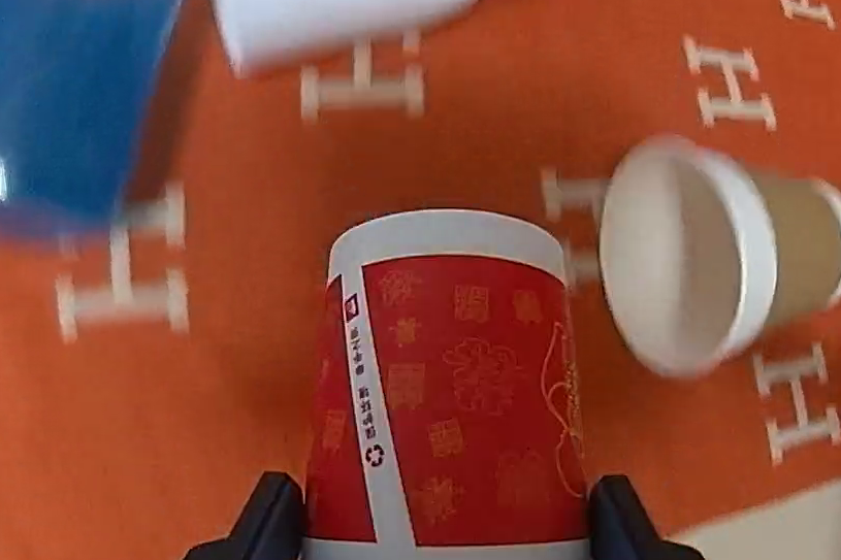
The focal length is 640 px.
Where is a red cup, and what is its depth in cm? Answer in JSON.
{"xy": [444, 488], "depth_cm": 10.3}
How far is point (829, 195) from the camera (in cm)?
21.1
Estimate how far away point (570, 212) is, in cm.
23.9
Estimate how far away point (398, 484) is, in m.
0.104
